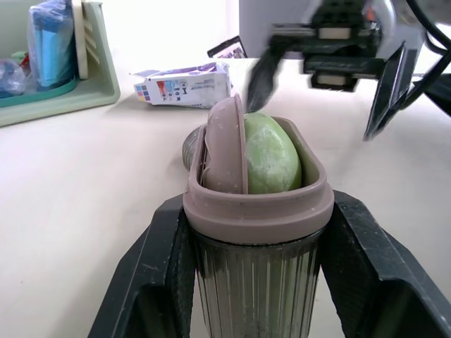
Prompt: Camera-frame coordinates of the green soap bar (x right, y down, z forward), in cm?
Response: (1.2, 0.1, 7.1)

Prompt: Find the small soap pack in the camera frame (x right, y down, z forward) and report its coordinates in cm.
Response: (-3.2, -10.4, 34.0)

